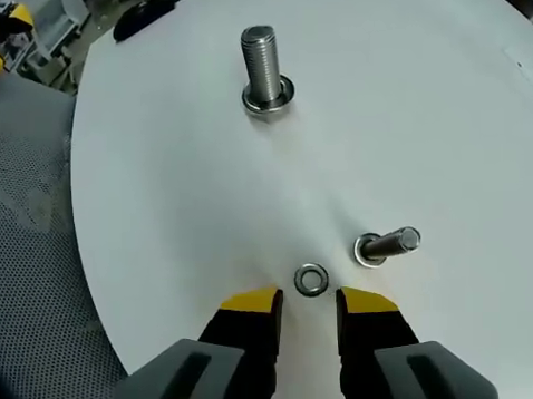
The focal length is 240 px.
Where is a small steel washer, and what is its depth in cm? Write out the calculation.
Pixel: (311, 280)
Edges: (293, 280), (328, 280)
Span in pixels = 328 - 293 = 35 px
Actual span: about 1.9 cm
Depth = focal length * actual span / span in pixels = 240 * 1.9 / 35 = 13.0 cm
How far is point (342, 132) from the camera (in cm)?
15.8
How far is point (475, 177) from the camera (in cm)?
14.6
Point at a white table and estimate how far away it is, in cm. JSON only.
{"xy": [429, 87], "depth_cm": 17.6}
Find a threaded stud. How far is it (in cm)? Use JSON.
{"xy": [262, 69], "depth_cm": 12.4}
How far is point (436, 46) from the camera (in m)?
0.201
